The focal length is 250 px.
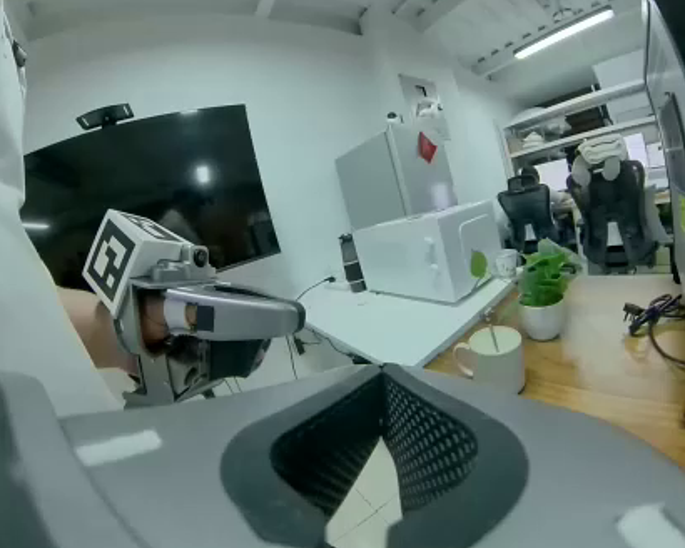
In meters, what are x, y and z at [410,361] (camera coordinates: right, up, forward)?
(0.133, -0.180, 0.490)

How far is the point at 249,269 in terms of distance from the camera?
4.566 ft

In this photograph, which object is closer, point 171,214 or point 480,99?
point 171,214

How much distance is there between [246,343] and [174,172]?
102.5 cm

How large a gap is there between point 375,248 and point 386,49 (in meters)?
1.945

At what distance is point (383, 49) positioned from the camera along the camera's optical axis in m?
1.605

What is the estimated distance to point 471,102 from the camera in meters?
2.312

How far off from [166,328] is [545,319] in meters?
0.558

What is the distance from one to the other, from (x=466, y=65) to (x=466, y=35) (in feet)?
1.584

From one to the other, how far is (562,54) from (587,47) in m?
0.362

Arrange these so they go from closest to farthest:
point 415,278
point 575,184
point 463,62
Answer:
1. point 415,278
2. point 575,184
3. point 463,62

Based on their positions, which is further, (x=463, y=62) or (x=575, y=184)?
(x=463, y=62)

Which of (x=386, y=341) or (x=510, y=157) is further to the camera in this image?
(x=510, y=157)

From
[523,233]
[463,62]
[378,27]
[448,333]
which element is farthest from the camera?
[463,62]

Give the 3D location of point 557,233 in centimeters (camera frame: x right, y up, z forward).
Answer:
(197.0, 34.6, 180.2)

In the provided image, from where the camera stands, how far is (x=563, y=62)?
191.7cm

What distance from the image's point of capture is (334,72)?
1.574m

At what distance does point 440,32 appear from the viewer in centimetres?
188.3

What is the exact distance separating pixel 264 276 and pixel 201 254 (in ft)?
4.051

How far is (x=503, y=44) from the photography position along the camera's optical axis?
1985 mm

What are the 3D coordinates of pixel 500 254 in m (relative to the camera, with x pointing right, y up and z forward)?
(0.486, 0.053, 0.684)

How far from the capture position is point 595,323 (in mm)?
366

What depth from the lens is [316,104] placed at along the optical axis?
1529mm
